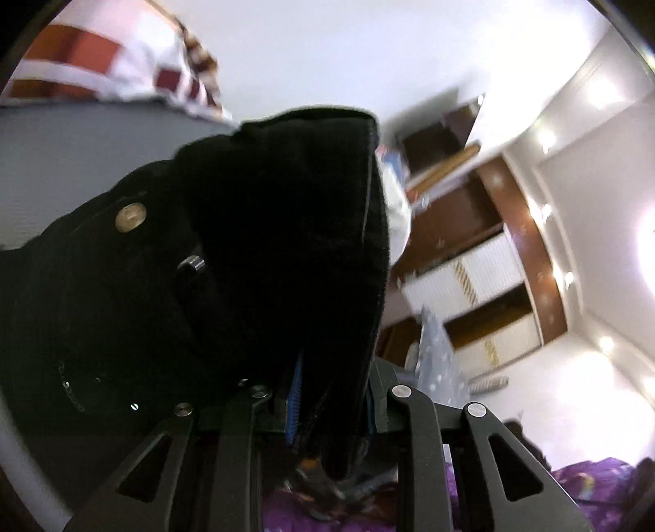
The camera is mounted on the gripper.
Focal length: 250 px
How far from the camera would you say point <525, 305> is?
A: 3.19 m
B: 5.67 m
A
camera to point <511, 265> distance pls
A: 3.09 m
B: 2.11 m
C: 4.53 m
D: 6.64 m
A
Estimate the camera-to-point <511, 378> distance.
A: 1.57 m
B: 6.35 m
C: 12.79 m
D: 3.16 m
D
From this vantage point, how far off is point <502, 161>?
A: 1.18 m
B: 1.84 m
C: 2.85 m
C
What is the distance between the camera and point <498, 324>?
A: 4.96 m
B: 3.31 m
B
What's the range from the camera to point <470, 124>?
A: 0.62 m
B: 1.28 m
B
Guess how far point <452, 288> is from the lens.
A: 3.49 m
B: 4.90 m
A
